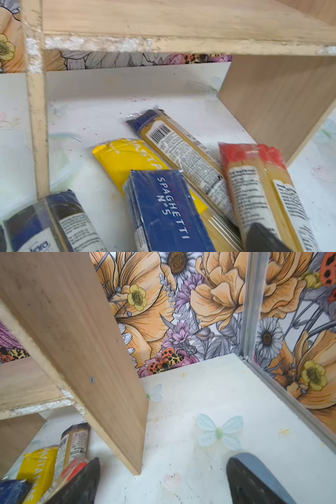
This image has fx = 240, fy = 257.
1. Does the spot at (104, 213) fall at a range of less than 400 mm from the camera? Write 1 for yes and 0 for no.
1
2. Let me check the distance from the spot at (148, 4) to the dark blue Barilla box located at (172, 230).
A string stretched from the spot at (148, 4) to the dark blue Barilla box located at (172, 230) would measure 221 mm.
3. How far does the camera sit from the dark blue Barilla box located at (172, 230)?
The dark blue Barilla box located at (172, 230) appears at a camera distance of 248 mm.
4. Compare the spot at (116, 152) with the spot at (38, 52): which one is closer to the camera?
Looking at the spot at (116, 152) and the spot at (38, 52), the camera sits closer to the spot at (38, 52).
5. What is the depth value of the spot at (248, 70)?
The spot at (248, 70) has a depth from the camera of 492 mm.
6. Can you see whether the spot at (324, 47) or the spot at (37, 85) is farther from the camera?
Between the spot at (324, 47) and the spot at (37, 85), the one lying at greater depth is the spot at (324, 47).
